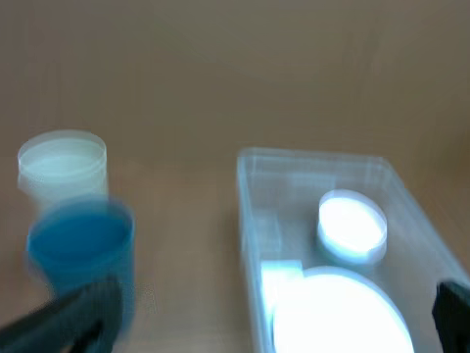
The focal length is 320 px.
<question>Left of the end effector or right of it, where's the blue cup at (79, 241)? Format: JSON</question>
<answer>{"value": "left"}</answer>
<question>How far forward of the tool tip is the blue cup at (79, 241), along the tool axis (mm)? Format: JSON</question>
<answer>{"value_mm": 204}</answer>
